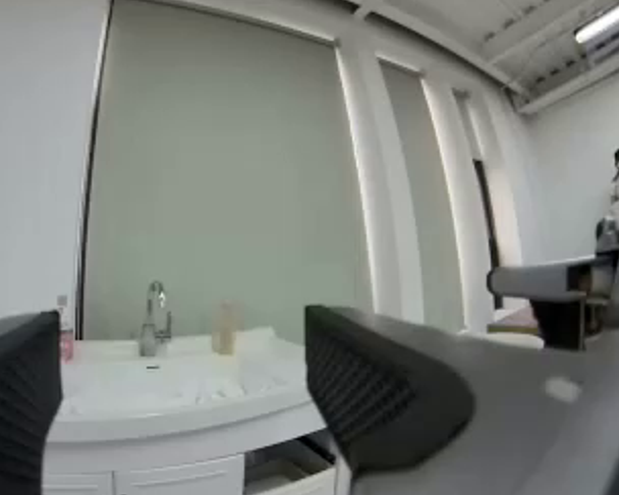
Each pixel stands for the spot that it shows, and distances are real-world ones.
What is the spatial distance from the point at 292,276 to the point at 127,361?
87.5cm

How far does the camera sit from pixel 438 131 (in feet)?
8.42

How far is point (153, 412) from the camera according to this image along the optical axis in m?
0.56

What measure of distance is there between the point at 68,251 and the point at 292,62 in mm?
1654

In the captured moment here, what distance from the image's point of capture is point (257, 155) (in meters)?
1.48

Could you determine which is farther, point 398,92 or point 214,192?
point 398,92

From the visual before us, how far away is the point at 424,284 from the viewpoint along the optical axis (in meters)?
2.20

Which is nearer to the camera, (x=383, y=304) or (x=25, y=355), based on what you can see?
(x=25, y=355)

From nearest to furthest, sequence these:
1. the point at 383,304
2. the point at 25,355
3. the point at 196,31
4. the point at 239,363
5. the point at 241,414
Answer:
1. the point at 25,355
2. the point at 241,414
3. the point at 239,363
4. the point at 196,31
5. the point at 383,304

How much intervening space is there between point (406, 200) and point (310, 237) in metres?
0.66

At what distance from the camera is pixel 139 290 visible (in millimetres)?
1098

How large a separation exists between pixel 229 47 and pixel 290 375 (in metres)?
1.60

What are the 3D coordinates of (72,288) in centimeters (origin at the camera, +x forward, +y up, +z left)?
(82.4, -18.3, 75.3)

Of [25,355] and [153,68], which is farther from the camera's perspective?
[153,68]

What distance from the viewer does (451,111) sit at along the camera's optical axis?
8.274 feet

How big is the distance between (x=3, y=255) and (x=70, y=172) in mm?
382

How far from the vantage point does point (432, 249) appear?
2.30 m

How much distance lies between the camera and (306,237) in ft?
5.35

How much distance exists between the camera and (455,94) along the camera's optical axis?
2.93 metres

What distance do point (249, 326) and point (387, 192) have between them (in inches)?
41.60

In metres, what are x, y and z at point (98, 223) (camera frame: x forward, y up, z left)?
(0.997, 0.060, 0.800)

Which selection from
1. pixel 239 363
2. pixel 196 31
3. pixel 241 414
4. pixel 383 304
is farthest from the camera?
pixel 383 304

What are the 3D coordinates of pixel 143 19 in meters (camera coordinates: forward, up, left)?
(1.114, 1.173, 0.780)
